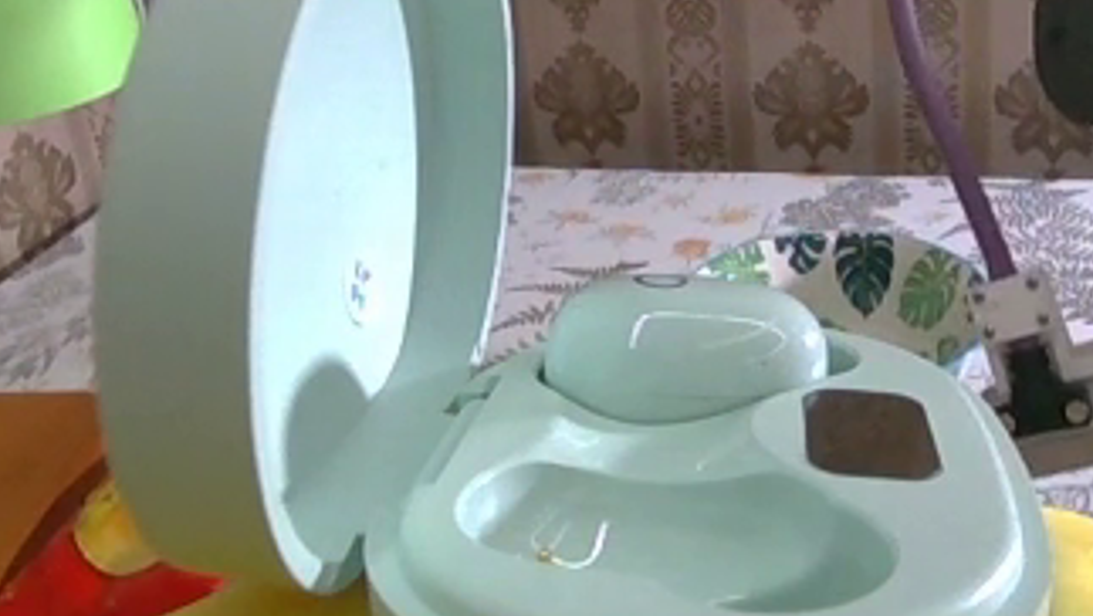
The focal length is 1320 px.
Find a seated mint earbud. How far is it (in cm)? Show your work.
Location: (685, 340)
Opposite edges: (546, 350), (823, 350)
Apparent size = 823 - 546 = 277 px
Physical size ~ 2.1 cm
Distance from the camera = focal length * physical size / apparent size = 1320 * 2.1 / 277 = 10.0 cm
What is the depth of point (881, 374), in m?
0.10
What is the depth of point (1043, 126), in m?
0.76
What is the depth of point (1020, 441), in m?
0.33
